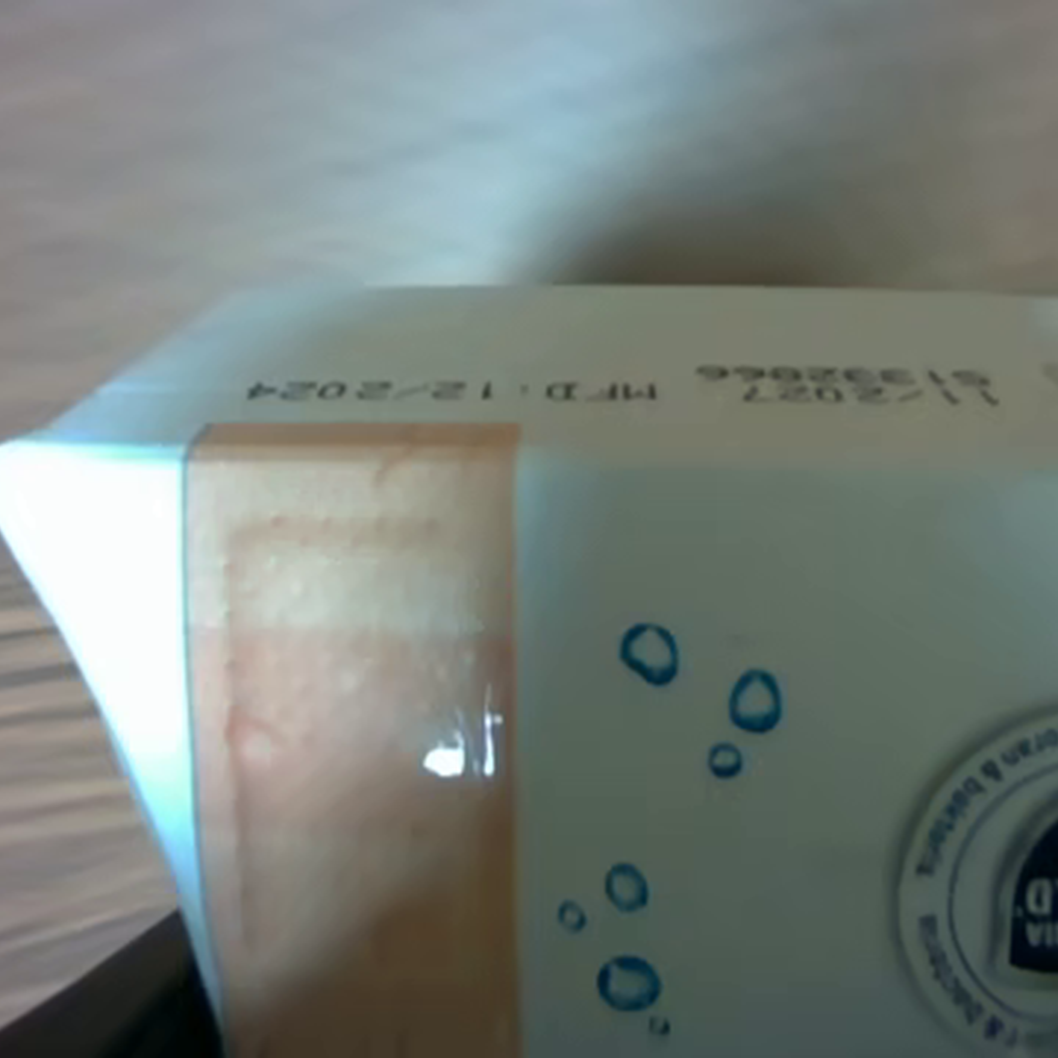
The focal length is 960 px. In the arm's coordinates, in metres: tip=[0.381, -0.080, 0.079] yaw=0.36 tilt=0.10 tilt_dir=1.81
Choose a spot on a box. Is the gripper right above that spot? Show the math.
Box: pixel (677, 630)
Going straight down, the gripper lands at: (634, 561)
Gap right in the picture ≈ 0.002 m
Gap up in the picture ≈ 0.040 m (measured parallel to the ground, though from here the point appears below the landing spot)
Picture right, in the arm's axes = (cos(yaw), sin(yaw)) = (cos(0.36), sin(0.36)) = (0.936, 0.352)
Picture up, in the arm's axes = (-sin(yaw), cos(yaw)) = (-0.352, 0.936)
Move = gap right × picture right + gap up × picture up = 0.002 × (0.936, 0.352) + 0.040 × (-0.352, 0.936) = (-0.012, 0.038) m
New position = tip + move = (0.381, -0.080) + (-0.012, 0.038) = (0.369, -0.042) m
Length of the move = √((-0.012)² + 0.038²) = 0.040 m
Lined up (within 0.02 m)? 0.040 ≥ 0.02, so no
